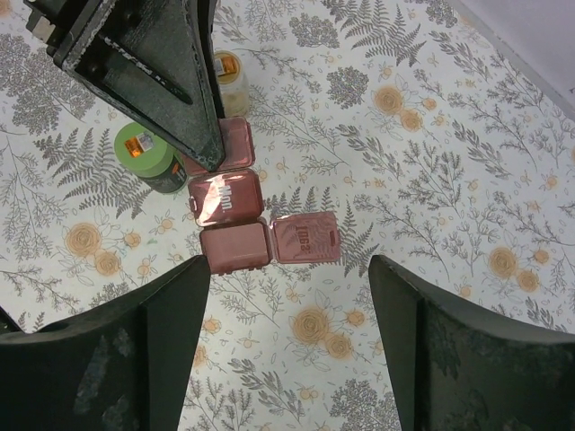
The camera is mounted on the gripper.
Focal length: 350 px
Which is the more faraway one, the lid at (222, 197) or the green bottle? The green bottle.
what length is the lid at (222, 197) Roughly 4.0 cm.
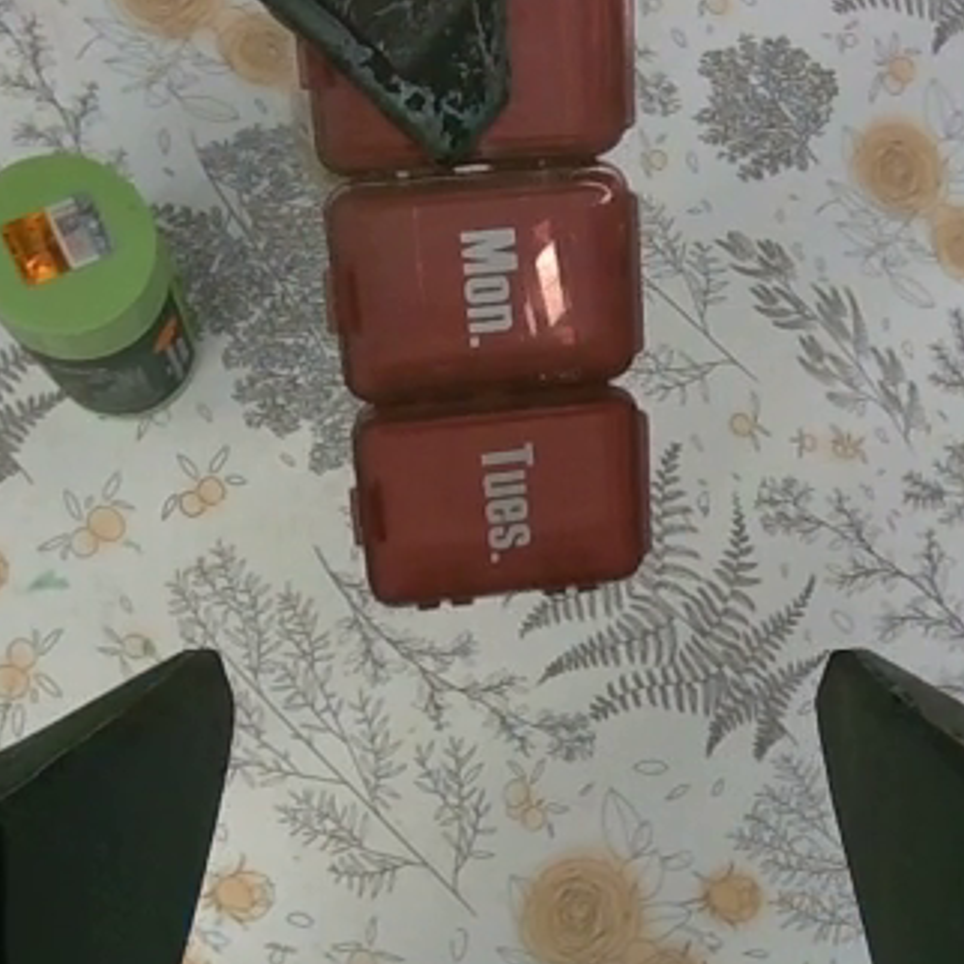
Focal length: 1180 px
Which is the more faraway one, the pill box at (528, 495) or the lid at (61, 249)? The lid.
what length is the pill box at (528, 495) Roughly 4.0 cm.
